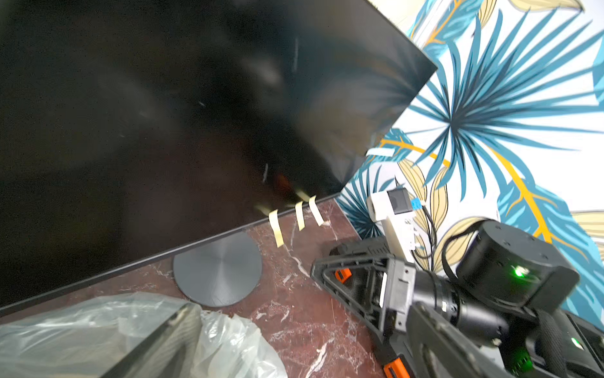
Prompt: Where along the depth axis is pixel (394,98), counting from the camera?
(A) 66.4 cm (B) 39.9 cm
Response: (B) 39.9 cm

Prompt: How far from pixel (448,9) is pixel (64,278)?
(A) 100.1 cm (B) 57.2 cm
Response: (A) 100.1 cm

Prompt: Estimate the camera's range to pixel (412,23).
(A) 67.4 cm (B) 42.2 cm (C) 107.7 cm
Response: (A) 67.4 cm

